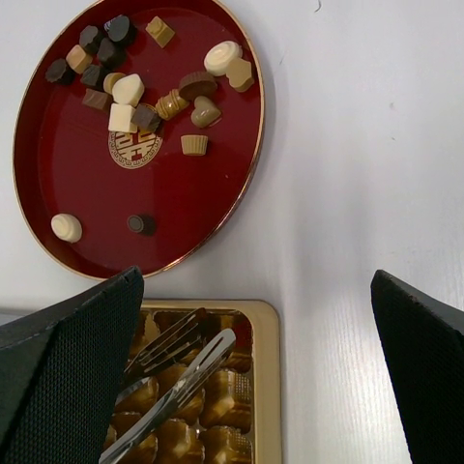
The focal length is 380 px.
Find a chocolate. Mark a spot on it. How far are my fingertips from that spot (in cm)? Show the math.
Where the fingertips would meet: pixel (255, 277), depth ≈ 14.9 cm
Chocolate: pixel (60, 72), depth ≈ 41.9 cm
Ahead = object depth - fingertip depth = 41.9 - 14.9 = 27.0 cm
Right of the fingertips ≈ -22.3 cm
Down from the fingertips ≈ -19.5 cm
Distance = √(ahead² + right² + down²) = √(27.0² + (-22.3)² + (-19.5)²) = 40.1 cm
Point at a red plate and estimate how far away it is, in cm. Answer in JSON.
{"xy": [66, 171], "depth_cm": 42.4}
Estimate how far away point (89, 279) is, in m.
0.400
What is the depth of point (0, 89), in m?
0.483
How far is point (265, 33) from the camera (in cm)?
35.7
